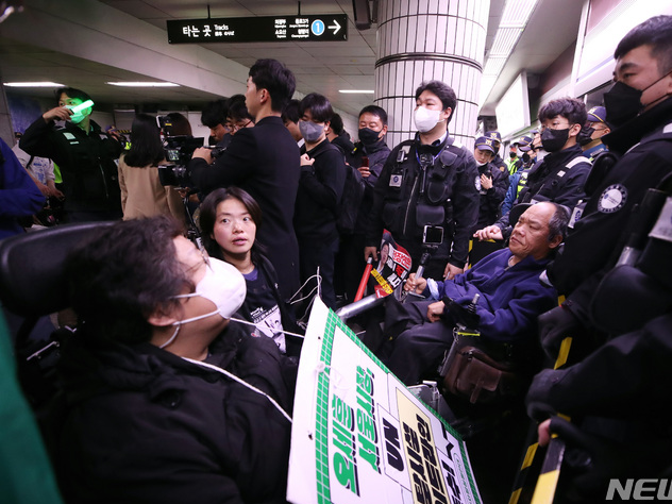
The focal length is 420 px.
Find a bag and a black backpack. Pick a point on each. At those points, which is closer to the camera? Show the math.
Bag: pixel (480, 376), depth ≈ 142.8 cm
Black backpack: pixel (350, 201), depth ≈ 240.8 cm
Compare the depths: 142.8 < 240.8
Answer: bag
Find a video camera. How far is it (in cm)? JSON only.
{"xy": [179, 154], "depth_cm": 222.6}
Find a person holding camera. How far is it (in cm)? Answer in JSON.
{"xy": [263, 166], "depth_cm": 174.7}
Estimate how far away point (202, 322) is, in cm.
99.3
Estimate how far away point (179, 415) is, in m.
0.857
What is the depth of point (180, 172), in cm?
209.1
